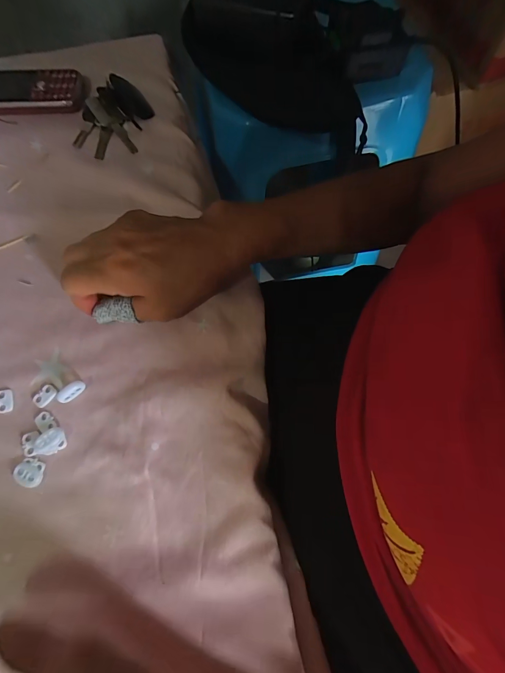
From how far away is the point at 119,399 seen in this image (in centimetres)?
27.0

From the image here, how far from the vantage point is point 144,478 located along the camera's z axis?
250 millimetres

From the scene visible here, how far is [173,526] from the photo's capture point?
0.786 ft

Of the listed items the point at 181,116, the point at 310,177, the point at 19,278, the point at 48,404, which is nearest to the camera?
the point at 48,404

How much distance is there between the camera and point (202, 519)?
0.241 metres

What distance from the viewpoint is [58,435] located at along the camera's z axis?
10.15 inches

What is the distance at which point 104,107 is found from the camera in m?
0.357

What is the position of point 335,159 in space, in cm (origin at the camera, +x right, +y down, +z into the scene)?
(11.3, -24.0, 44.8)

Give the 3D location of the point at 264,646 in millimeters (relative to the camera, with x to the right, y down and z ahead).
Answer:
(8, 205, 219)

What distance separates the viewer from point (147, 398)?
0.264 m

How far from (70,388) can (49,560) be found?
120 millimetres

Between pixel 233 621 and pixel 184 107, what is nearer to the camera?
pixel 233 621

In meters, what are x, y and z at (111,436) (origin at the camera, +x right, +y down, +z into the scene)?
(-0.111, 0.079, 0.261)

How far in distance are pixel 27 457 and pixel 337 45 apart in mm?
506

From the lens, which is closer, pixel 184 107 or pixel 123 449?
pixel 123 449

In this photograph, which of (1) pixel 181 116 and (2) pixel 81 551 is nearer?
(2) pixel 81 551

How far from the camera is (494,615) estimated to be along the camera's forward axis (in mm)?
119

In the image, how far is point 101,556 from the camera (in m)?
0.234

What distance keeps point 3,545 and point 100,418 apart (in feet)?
0.345

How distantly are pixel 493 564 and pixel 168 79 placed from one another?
1.620 ft

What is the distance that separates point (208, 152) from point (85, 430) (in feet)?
1.140

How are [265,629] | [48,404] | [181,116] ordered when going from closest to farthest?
[265,629]
[48,404]
[181,116]

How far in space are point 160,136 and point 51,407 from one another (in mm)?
287
